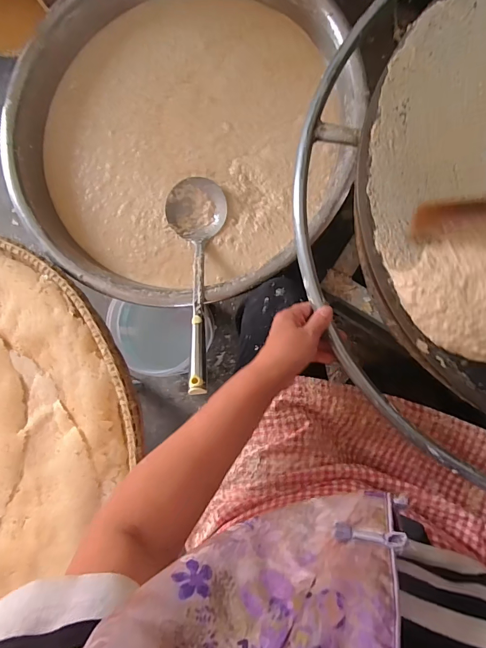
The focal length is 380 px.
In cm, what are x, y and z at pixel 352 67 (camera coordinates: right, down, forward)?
(17.0, -39.7, 58.6)

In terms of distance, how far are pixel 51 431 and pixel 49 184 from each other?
0.440 metres

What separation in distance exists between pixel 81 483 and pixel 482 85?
74.4 centimetres

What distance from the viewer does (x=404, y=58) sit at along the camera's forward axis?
420 millimetres

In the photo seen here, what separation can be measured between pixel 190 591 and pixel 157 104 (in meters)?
0.741

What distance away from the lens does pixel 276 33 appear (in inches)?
26.05

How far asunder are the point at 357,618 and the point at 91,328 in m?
0.520

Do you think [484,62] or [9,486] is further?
[9,486]

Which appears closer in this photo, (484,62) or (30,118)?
(484,62)

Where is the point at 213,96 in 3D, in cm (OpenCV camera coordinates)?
(-5.3, -41.4, 68.8)

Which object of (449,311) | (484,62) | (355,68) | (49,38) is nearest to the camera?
(449,311)

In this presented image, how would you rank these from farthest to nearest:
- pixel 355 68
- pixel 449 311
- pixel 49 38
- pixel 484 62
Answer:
pixel 49 38 > pixel 355 68 > pixel 484 62 > pixel 449 311

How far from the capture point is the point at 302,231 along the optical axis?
1.521 ft

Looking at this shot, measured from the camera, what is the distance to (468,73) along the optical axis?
412mm

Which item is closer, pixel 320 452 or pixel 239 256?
pixel 320 452

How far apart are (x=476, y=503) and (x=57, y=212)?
0.802m

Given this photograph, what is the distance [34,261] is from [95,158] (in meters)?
0.229

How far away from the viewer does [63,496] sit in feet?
1.964

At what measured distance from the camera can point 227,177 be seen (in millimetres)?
674

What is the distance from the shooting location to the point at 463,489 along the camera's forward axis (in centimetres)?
49.4

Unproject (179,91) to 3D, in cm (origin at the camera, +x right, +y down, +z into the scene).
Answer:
(-11.7, -42.8, 69.6)

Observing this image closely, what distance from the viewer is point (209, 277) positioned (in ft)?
2.169

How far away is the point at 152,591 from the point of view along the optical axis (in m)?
0.207
